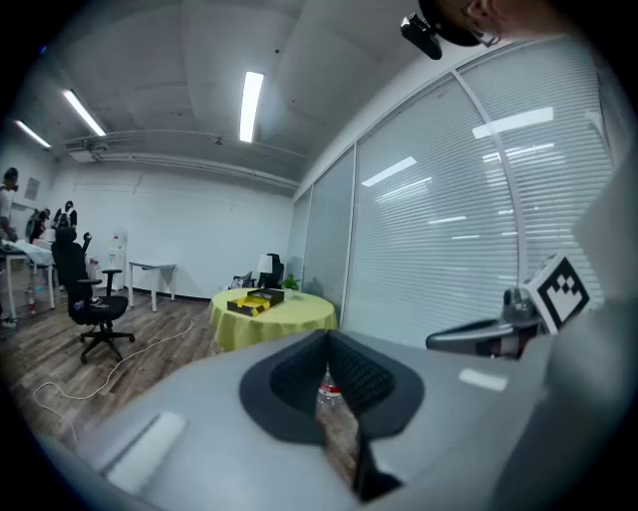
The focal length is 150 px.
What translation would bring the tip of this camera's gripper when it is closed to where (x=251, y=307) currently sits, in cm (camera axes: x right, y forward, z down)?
(-40.9, 68.5, 25.4)

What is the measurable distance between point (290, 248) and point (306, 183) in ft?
4.36

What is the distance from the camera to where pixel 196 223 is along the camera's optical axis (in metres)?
2.61

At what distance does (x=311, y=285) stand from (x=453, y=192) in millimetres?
1704

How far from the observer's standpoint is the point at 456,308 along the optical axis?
524mm

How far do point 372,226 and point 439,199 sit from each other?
50.4cm

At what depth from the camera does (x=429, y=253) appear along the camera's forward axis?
0.68 m

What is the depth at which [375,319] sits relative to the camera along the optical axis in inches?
36.88

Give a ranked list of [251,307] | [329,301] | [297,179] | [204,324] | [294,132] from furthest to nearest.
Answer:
[297,179] > [294,132] > [204,324] > [329,301] > [251,307]

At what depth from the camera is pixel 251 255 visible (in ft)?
10.25

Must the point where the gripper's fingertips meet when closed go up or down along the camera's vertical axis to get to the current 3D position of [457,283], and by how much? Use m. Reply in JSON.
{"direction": "down", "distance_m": 0.080}

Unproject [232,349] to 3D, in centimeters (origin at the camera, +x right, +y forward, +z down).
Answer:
(-53.5, 74.3, 57.7)

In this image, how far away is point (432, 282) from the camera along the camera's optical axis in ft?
2.13

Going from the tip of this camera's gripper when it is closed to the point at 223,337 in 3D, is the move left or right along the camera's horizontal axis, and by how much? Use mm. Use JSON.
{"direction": "left", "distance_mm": 600}

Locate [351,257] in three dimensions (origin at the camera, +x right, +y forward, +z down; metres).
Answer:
(0.256, 1.258, 0.029)

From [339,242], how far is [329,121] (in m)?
2.31

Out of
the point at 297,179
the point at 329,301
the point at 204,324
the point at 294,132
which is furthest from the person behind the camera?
the point at 297,179

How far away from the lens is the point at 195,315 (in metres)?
1.93

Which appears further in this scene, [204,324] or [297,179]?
[297,179]

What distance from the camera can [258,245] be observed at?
3195 mm

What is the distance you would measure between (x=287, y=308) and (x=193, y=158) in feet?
11.01

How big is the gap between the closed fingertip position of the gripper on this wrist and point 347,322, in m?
1.21

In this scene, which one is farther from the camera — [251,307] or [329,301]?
[329,301]

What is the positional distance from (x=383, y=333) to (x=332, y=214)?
4.212 feet

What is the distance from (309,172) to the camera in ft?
8.52

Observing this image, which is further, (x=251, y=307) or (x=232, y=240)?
(x=232, y=240)

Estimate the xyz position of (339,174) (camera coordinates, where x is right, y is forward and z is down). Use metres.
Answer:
(0.212, 1.624, -0.940)
